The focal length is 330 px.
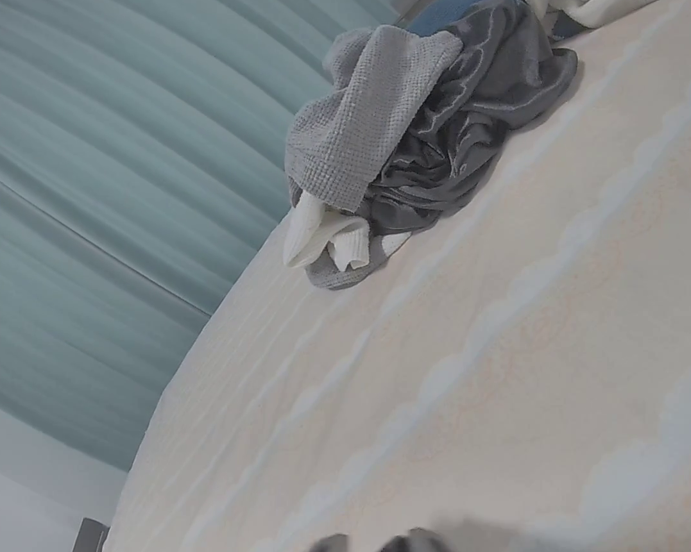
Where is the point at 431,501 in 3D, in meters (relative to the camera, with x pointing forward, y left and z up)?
(0.094, -0.029, -0.076)

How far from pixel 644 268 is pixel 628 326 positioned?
0.02 m

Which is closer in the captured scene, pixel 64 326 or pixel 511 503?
pixel 511 503

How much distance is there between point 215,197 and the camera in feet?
4.85

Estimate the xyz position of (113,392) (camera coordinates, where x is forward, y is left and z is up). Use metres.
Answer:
(1.765, 1.467, -0.643)

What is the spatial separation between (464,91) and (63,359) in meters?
2.32

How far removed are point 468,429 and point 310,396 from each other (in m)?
0.13

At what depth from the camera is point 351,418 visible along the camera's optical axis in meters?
0.16

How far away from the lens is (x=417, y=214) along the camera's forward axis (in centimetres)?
21.9

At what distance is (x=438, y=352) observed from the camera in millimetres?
141

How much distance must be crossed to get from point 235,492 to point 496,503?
0.21m

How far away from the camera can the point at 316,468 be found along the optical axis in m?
0.15

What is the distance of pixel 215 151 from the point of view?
1.41 m

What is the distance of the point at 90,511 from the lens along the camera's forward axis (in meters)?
1.58

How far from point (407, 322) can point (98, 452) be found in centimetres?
281.7

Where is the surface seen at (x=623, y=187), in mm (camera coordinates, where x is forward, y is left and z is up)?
(114, -113, 44)

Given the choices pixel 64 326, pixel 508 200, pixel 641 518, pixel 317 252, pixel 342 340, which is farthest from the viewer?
pixel 64 326

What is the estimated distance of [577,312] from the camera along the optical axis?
0.10 meters

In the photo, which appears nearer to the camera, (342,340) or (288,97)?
(342,340)

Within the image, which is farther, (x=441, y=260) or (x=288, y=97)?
(x=288, y=97)

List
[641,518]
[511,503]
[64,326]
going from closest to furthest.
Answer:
[641,518] < [511,503] < [64,326]

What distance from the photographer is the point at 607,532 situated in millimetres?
49

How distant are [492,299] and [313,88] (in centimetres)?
148.3
